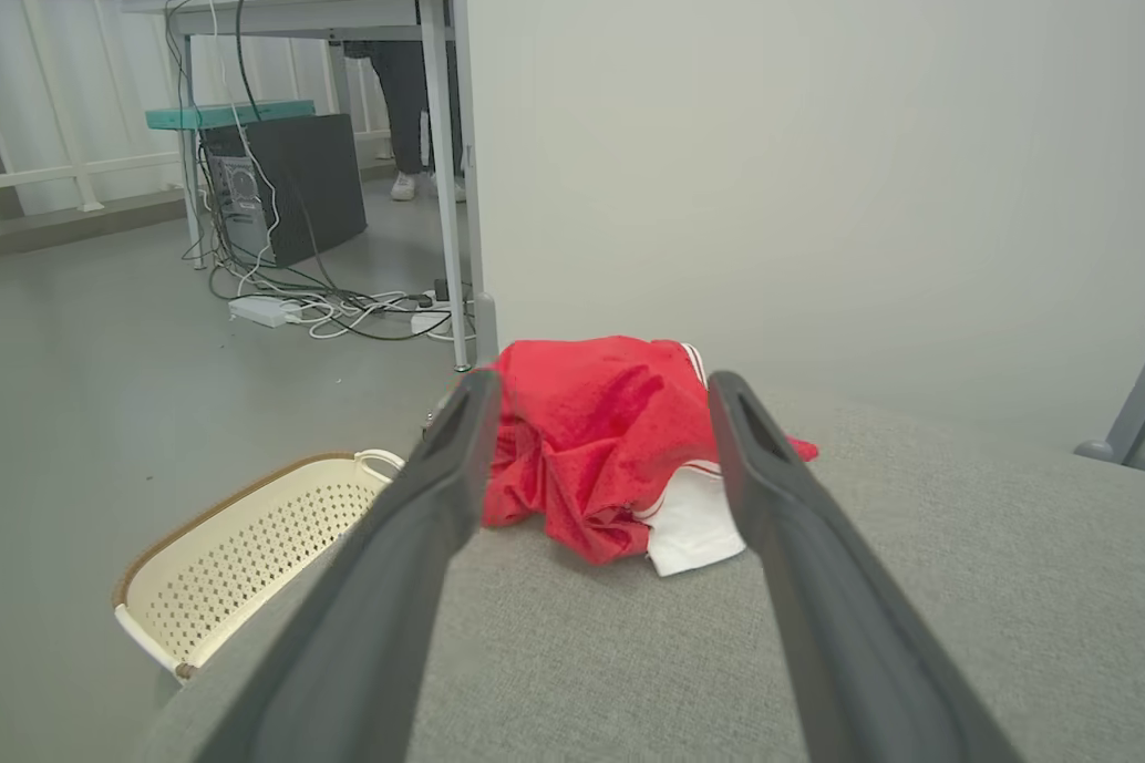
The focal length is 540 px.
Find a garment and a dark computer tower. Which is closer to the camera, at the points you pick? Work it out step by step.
Garment: at (604, 423), depth ≈ 31.2 cm
Dark computer tower: at (303, 146), depth ≈ 179.0 cm
Depths: 31.2 < 179.0
Closer: garment
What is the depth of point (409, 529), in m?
0.07
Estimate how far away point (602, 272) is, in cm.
89.4
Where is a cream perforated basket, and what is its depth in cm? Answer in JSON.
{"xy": [200, 581], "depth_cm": 62.7}
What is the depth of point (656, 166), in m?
0.78
